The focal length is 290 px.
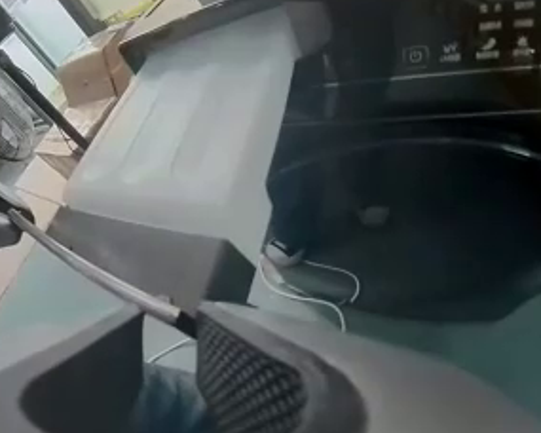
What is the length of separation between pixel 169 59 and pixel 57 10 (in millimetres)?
1896

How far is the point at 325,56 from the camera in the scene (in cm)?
21.3

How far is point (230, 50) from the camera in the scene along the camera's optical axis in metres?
0.220

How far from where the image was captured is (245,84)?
19.6 cm

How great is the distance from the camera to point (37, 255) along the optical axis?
1564 mm

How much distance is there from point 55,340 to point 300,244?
0.527 metres

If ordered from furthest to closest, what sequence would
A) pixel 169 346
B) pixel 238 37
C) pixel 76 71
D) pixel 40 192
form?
pixel 40 192 > pixel 76 71 > pixel 169 346 > pixel 238 37

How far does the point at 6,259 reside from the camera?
5.245 ft

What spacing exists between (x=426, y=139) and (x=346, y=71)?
3.64 inches

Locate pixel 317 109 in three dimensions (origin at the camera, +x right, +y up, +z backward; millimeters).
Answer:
(47, 96, -260)

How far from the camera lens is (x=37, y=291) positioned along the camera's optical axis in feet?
4.573

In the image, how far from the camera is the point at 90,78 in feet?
3.548

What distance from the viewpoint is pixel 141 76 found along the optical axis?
0.865ft

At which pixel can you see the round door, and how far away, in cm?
(433, 217), 35.4 cm

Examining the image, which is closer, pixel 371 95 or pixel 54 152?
pixel 371 95

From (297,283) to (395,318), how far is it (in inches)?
10.72

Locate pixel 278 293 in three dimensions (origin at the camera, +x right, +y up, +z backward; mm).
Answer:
(30, -249, -963)

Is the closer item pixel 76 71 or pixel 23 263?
pixel 76 71
